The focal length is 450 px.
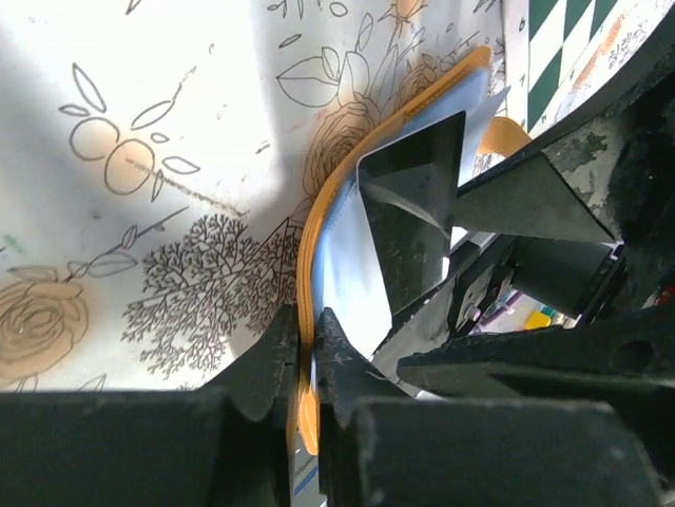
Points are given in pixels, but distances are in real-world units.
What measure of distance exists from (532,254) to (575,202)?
0.613 ft

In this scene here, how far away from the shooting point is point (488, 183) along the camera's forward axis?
19.1cm

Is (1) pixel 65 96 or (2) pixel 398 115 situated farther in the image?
(2) pixel 398 115

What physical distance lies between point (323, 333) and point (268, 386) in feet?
0.116

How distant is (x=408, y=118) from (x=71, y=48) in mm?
117

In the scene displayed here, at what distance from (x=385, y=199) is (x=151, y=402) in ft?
0.443

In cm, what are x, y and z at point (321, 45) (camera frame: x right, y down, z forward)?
(-0.5, -5.7, 12.5)

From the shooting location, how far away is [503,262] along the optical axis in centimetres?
36.0

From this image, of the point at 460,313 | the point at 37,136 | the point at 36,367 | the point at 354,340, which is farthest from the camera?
the point at 460,313

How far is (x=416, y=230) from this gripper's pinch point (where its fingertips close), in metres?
0.060

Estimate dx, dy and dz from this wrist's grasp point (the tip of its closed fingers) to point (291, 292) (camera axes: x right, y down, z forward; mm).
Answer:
(-7, -6, 21)

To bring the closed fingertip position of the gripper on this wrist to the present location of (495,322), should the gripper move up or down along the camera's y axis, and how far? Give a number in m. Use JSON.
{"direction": "down", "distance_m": 0.046}

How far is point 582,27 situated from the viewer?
0.919ft

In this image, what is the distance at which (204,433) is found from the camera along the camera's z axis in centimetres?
3.3

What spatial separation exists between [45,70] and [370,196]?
0.332 feet

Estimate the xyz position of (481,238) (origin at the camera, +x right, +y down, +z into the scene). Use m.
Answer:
(0.099, -0.010, 0.320)

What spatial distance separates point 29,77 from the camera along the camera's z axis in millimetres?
76

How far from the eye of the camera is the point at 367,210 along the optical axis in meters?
0.158

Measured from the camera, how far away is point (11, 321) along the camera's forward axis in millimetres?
92

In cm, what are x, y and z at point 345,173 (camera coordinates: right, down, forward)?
(0.2, -2.6, 14.9)

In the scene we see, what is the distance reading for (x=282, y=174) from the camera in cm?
13.7

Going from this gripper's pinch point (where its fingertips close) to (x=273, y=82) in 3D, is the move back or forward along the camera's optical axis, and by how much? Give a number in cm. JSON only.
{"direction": "back", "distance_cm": 3.0}

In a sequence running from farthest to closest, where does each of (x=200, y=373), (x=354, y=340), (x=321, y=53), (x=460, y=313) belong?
1. (x=460, y=313)
2. (x=354, y=340)
3. (x=200, y=373)
4. (x=321, y=53)

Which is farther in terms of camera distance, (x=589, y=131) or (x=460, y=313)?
(x=460, y=313)

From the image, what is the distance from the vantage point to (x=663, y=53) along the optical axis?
0.144 metres

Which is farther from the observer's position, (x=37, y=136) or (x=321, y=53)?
(x=321, y=53)
